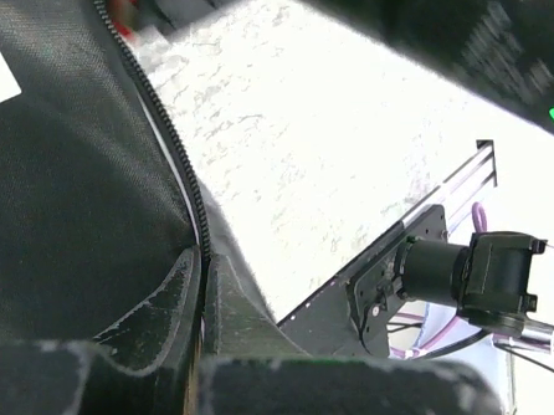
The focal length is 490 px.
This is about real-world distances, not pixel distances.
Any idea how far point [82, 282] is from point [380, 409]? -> 150 mm
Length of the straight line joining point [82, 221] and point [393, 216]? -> 408 mm
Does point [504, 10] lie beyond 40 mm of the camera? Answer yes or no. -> yes
